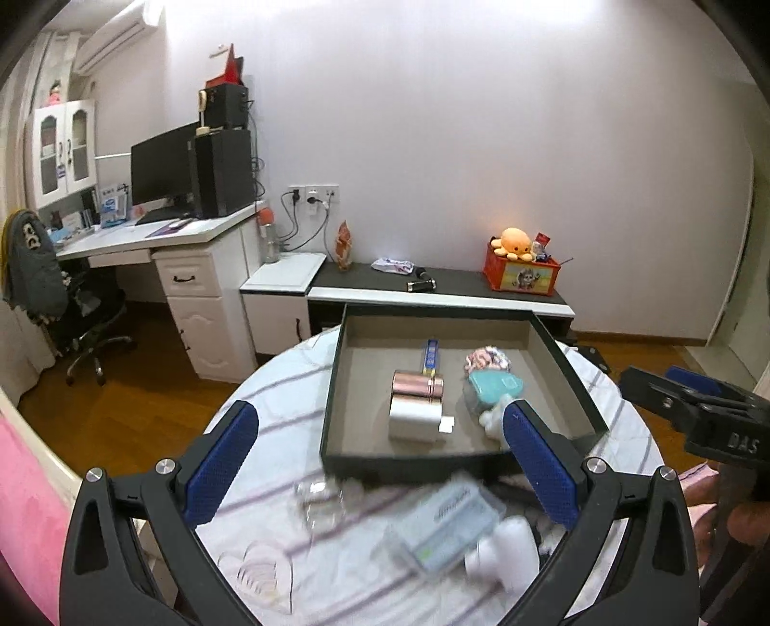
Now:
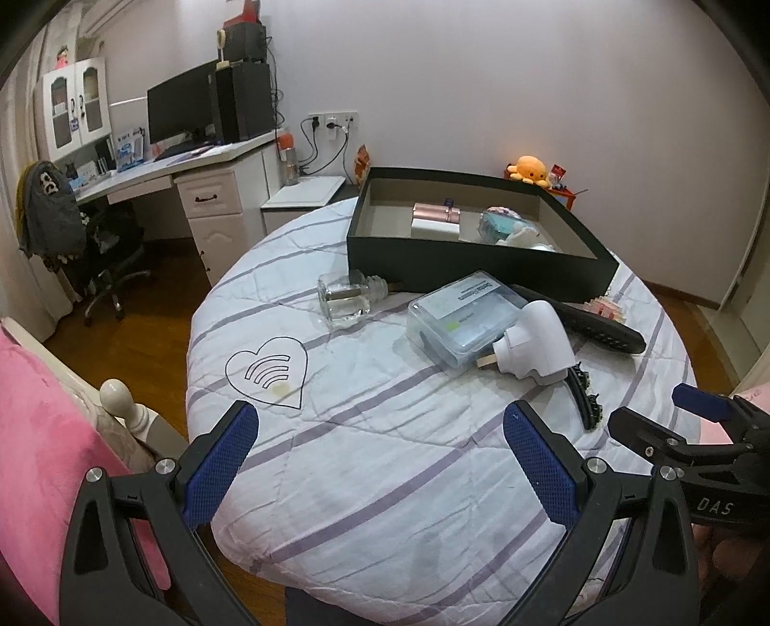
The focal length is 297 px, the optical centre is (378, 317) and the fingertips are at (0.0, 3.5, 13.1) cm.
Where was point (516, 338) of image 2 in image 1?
[486, 559]
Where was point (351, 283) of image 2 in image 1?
[326, 488]
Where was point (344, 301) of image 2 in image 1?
[321, 506]
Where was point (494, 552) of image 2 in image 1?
out of view
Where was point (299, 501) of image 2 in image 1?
out of view
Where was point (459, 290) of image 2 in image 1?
[436, 506]
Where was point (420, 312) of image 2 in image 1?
[396, 537]
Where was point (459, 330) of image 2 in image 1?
[433, 553]
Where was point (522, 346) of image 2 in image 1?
[491, 566]
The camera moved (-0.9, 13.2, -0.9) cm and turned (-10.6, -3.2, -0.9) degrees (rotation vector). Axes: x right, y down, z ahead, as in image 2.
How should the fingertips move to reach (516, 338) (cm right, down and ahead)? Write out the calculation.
Match in image 1: (486, 559)
Lens distortion: too large to triangulate
Depth: about 18.4 cm
Right of the camera: about 9.3 cm
Down from the camera: about 1.4 cm
From the fingertips = (right, down, depth) - fingertips = (9.3, 1.4, 18.4) - (0.0, 3.5, 13.1) = (9.3, -2.1, 5.3) cm
Between the fingers? no
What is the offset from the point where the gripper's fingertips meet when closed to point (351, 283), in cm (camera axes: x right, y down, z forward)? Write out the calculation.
Match in image 1: (326, 488)
Lens distortion: too large to triangulate
Depth: about 26.4 cm
Right of the camera = (x - centre x) * depth / focal length = (351 - 378) * 26.4 / 297 = -2.4 cm
Down from the camera = (y - centre y) * depth / focal length = (283 - 317) * 26.4 / 297 = -3.0 cm
From the fingertips = (right, down, depth) - fingertips = (-2.4, -3.0, 26.4) - (0.0, 3.5, 13.1) = (-2.4, -6.5, 13.3) cm
Between the fingers? no
